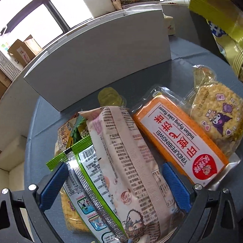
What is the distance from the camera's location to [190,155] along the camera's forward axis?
0.098 m

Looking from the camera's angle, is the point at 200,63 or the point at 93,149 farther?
the point at 200,63

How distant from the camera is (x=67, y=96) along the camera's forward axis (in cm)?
21.8

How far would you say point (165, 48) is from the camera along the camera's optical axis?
192 mm

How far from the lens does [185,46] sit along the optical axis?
0.769ft

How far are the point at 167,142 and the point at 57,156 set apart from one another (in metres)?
0.127

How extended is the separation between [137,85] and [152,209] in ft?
0.617

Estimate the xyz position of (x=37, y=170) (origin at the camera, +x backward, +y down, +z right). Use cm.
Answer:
(-17.2, 9.9, -17.2)

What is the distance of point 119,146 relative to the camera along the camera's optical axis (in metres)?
0.099

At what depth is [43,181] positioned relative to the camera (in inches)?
2.61

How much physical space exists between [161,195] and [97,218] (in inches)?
2.47

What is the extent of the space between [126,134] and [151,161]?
0.034 m

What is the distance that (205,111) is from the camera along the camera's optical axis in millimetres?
113

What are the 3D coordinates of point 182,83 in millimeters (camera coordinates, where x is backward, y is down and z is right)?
(-172, -66, 105)

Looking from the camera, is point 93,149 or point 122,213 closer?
point 122,213

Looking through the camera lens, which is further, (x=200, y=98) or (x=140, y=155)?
(x=200, y=98)

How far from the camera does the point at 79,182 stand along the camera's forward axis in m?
0.097

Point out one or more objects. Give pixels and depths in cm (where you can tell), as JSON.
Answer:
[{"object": "yellow noodle bag", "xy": [218, 117]}, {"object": "orange cake pack", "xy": [177, 142], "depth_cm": 11.0}, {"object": "pink packet", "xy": [127, 161], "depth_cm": 9.1}, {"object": "green packet", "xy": [88, 188], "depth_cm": 9.3}, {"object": "small cup", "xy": [109, 96], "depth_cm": 17.4}]
